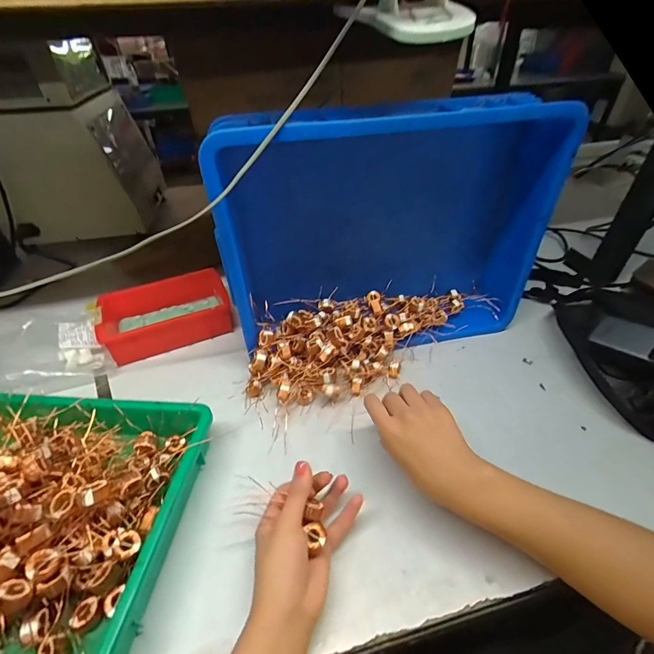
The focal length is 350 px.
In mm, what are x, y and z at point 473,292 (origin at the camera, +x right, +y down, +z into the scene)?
(249, -59, 588)

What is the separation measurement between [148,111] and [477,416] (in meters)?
2.346

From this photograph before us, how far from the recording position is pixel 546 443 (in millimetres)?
458

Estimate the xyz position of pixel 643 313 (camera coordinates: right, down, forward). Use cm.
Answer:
(45.7, -2.0, 50.1)

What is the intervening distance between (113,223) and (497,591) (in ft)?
3.133

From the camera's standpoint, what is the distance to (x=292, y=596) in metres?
0.270

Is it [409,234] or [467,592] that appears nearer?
[467,592]

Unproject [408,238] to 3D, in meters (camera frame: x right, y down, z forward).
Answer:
(0.140, -0.153, 0.599)

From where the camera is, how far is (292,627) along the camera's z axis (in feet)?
0.853

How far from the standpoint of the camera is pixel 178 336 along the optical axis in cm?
56.3

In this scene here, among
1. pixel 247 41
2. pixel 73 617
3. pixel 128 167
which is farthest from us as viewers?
pixel 128 167

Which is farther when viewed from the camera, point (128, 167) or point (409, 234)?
point (128, 167)

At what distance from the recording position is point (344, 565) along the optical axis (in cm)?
33.3

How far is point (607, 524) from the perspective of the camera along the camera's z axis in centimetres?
28.4

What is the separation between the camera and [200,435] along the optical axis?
1.270ft

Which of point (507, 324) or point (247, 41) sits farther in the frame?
point (247, 41)

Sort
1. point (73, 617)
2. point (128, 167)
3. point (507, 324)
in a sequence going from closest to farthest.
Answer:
point (73, 617), point (507, 324), point (128, 167)

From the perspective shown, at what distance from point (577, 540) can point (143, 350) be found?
1.875 ft

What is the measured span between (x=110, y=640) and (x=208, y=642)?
82 millimetres

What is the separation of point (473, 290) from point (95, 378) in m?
0.617

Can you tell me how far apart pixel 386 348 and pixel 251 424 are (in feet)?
0.720

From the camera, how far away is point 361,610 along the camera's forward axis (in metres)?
0.310

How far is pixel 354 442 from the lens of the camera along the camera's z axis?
441 mm
